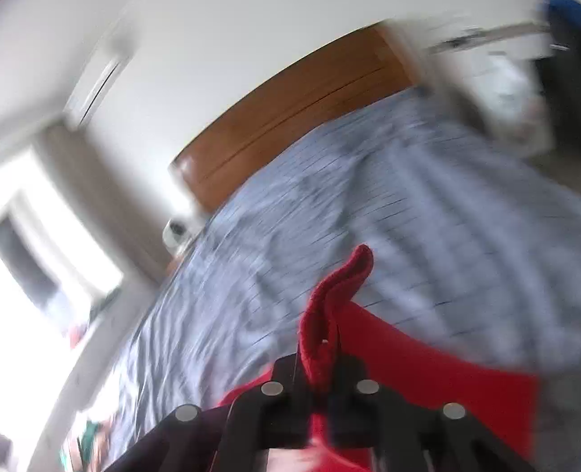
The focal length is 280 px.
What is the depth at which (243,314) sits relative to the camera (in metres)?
0.651

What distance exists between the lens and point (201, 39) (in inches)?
58.47

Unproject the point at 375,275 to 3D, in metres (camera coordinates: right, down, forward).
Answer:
(0.151, 0.069, 0.471)

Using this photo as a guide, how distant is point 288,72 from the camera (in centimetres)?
149.0

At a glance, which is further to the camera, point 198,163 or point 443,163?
point 198,163

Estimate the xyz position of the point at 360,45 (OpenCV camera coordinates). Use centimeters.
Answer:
(37.9, -114.1, 131.2)

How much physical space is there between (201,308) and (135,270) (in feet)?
6.359

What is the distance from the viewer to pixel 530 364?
0.183 m

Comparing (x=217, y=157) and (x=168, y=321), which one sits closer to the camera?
(x=168, y=321)

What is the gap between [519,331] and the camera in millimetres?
219

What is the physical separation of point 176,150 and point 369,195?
175.3 centimetres

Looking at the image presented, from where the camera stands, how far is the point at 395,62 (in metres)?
1.301

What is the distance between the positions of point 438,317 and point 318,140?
1193 mm

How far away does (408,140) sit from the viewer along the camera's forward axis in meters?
0.920

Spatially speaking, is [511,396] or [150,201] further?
[150,201]

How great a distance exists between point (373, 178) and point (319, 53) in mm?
1071

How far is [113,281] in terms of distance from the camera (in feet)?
7.522
